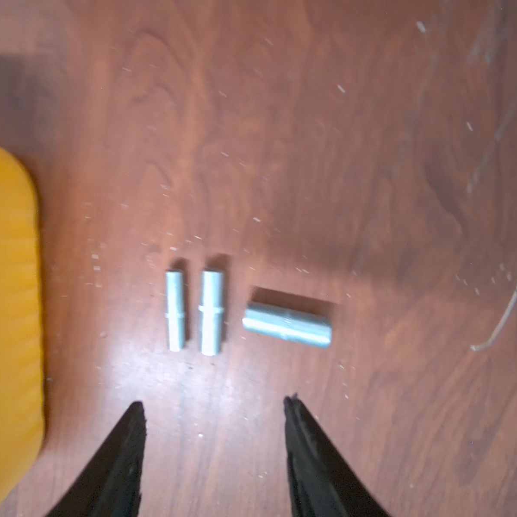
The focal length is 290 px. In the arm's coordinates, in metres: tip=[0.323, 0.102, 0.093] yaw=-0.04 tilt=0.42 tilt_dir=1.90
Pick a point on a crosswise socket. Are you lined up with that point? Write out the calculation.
Crosswise socket: pixel (286, 324)
Going straight down, the gripper lands at: (244, 332)
Error right in the image ≈ 0.024 m
Error up in the image ≈ 0.011 m
Image right, in the arm's axes = (cos(yaw), sin(yaw)) = (cos(-0.04), sin(-0.04)) = (0.999, -0.040)
Image up, in the arm's axes = (-sin(yaw), cos(yaw)) = (0.040, 0.999)
Move = error right × image right + error up × image up = 0.024 × (0.999, -0.040) + 0.011 × (0.040, 0.999) = (0.024, 0.010) m
Target = tip + move = (0.323, 0.102) + (0.024, 0.010) = (0.347, 0.112) m
Distance to move = √(0.024² + 0.010²) = 0.026 m
Lined up (within 0.02 m)? 0.026 ≥ 0.02, so no
